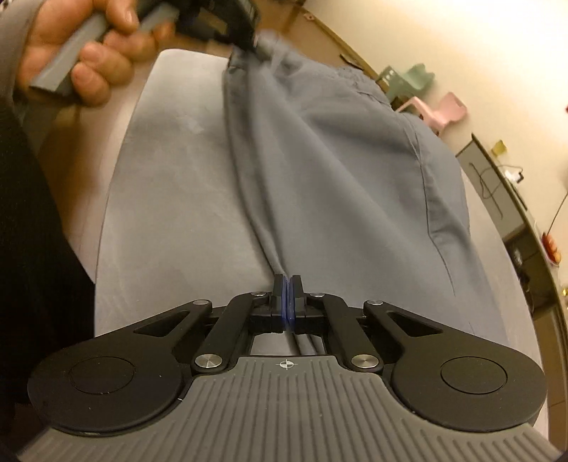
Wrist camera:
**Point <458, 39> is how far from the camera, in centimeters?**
140.6 centimeters

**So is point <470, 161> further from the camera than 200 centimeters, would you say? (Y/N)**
N

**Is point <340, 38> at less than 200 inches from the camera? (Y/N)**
Y

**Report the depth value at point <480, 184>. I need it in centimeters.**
122.8 centimeters

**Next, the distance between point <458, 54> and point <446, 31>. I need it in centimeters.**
29.2 centimeters

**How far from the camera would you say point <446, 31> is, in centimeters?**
147.6 centimeters

